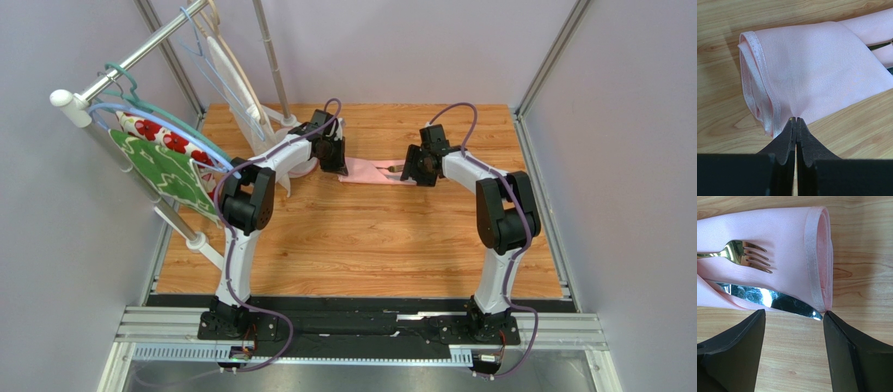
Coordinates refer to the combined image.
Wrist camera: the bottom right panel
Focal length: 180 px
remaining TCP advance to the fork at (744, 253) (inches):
1.6
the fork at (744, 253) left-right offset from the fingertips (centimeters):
4.2 left
